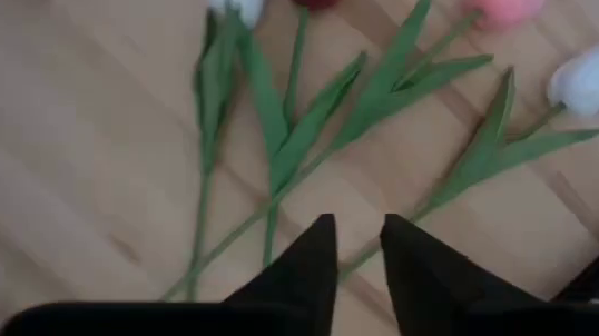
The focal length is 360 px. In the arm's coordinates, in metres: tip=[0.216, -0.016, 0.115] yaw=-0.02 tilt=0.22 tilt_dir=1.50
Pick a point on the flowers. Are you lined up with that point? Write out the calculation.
Flowers: pixel (337, 87)
Where the gripper would land: (343, 168)
Error right in the image ≈ -0.005 m
Error up in the image ≈ 0.051 m
Image right, in the arm's axes = (cos(yaw), sin(yaw)) = (cos(-0.02), sin(-0.02)) = (1.000, -0.020)
Image up, in the arm's axes = (-sin(yaw), cos(yaw)) = (0.020, 1.000)
Move = error right × image right + error up × image up = -0.005 × (1.000, -0.020) + 0.051 × (0.020, 1.000) = (-0.004, 0.051) m
Target = tip + move = (0.216, -0.016) + (-0.004, 0.051) = (0.212, 0.035) m
Distance to move = √((-0.004)² + 0.051²) = 0.051 m
Lined up (within 0.02 m)? 0.051 ≥ 0.02, so no
